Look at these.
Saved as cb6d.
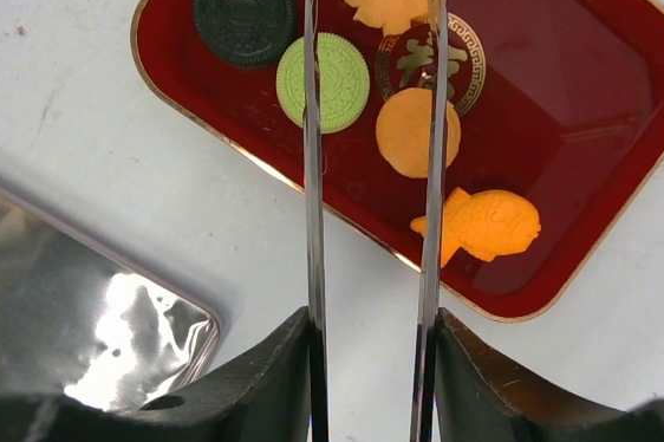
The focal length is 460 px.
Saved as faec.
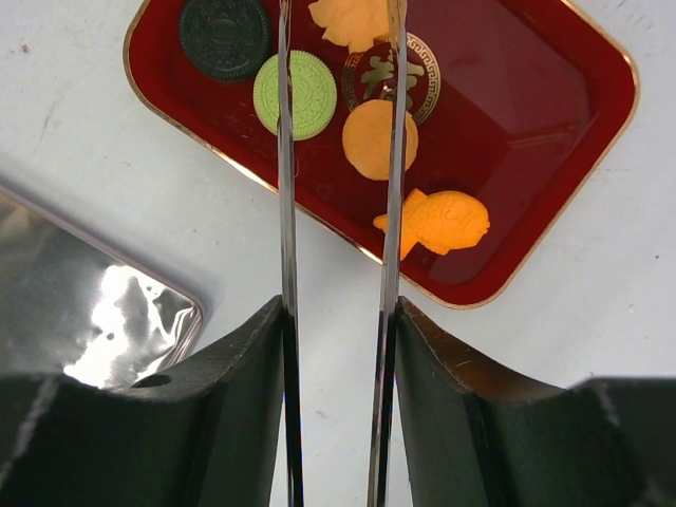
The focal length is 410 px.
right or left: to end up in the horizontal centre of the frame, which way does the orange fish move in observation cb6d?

left

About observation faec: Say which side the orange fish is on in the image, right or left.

right

